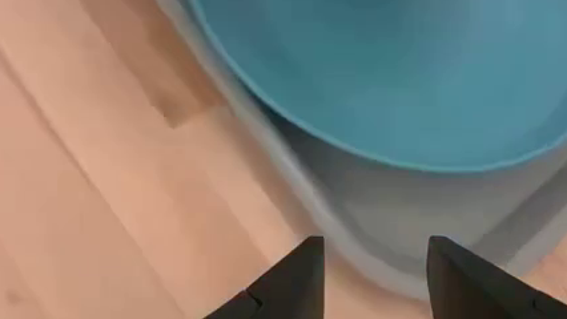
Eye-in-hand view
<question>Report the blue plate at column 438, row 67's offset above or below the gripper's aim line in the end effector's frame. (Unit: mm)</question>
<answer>28 mm up</answer>
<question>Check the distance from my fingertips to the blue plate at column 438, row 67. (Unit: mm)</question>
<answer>170 mm</answer>
